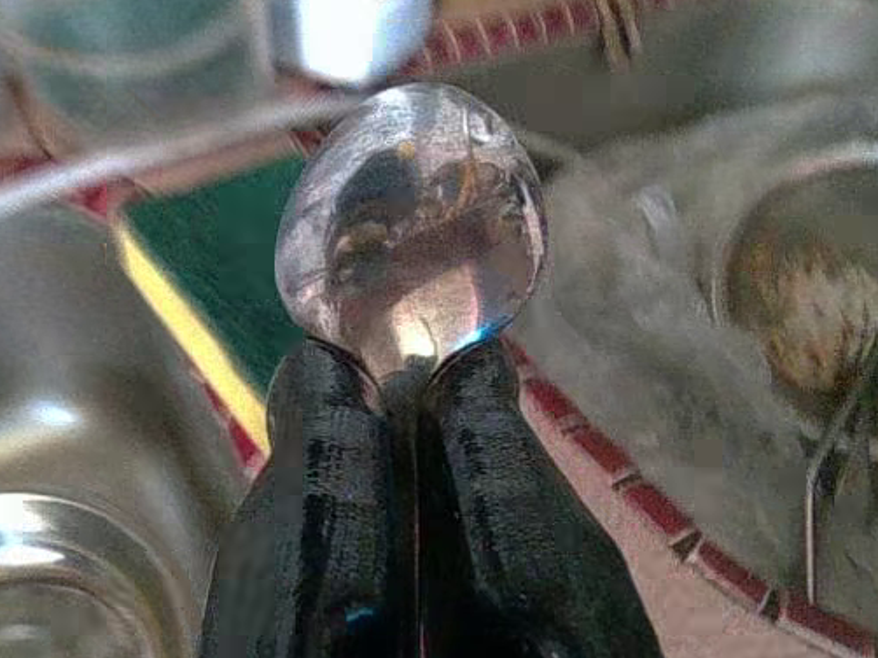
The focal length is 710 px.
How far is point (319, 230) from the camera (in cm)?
10.6
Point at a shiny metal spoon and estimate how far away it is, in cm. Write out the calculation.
Position in the image: (413, 238)
Edges: (334, 343), (502, 119)
Size in the image = √((502 − 334)² + (343 − 119)²) = 280 px
Physical size ≈ 4.4 cm
Distance from the camera = focal length × physical size / size in the image = 710 × 4.4 / 280 = 11.2 cm
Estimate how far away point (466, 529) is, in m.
0.063
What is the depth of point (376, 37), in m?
0.316
